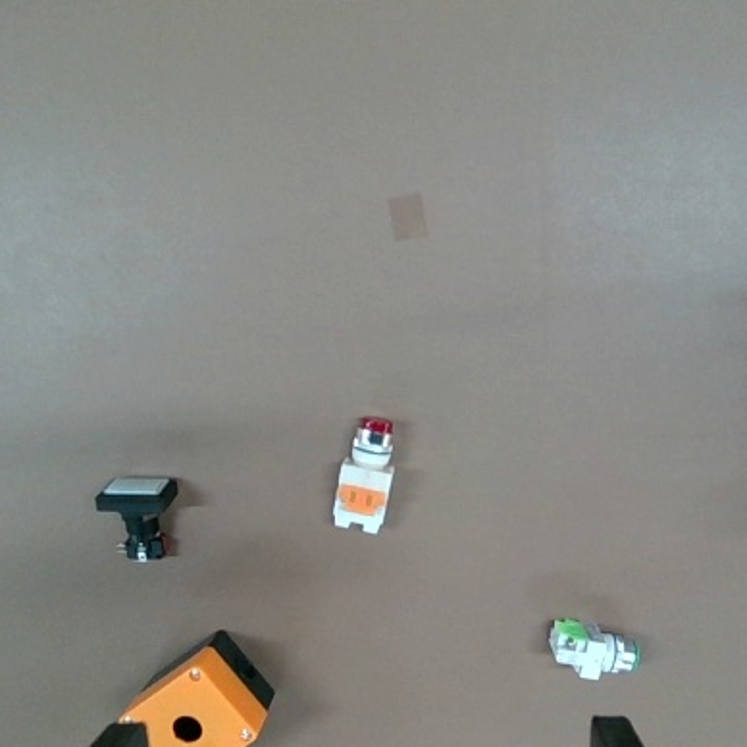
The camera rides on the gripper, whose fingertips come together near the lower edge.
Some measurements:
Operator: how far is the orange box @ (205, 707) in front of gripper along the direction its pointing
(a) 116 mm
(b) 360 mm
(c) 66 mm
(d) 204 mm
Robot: b
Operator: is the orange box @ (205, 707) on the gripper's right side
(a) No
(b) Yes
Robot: a
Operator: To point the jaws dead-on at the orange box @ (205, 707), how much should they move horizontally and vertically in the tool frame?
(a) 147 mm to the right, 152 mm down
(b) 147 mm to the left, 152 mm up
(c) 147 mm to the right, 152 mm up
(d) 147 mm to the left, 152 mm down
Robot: d
